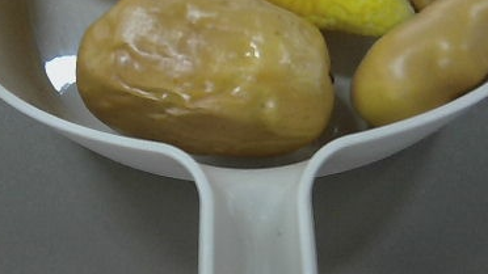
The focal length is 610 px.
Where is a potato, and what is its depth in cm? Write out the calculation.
Location: (198, 67)
Edges: (85, 32), (332, 104)
Span in the image = √((332 − 85)² + (104 − 32)²) = 257 px
Physical span ≈ 8.6 cm
Depth = focal length × physical span / span in the image = 610 × 8.6 / 257 = 20.4 cm
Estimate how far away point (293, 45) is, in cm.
19.5
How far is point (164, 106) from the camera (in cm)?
19.5
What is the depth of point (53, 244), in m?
0.236
